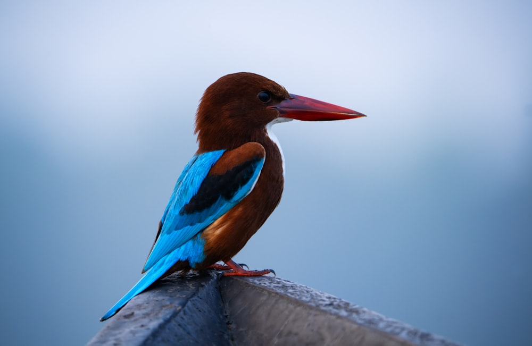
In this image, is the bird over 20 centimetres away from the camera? yes
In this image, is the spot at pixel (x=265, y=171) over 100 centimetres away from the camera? no
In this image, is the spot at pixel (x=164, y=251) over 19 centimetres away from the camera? yes
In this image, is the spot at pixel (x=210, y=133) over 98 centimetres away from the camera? no
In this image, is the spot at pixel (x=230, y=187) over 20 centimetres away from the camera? yes
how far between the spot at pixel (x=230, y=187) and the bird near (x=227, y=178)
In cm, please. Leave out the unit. 0.6
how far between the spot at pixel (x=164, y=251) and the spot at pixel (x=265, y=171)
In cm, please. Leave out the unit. 8.4
